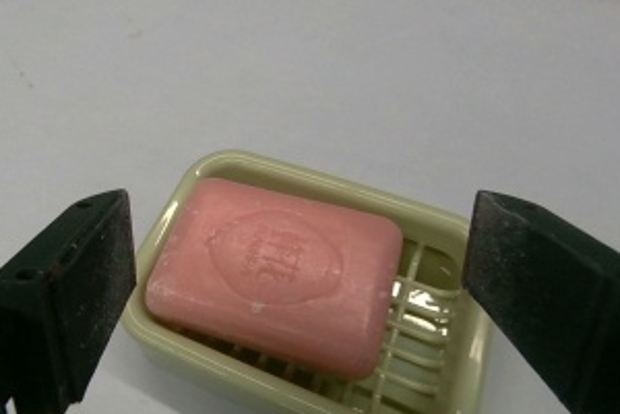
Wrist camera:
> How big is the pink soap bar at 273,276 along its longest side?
7.6cm
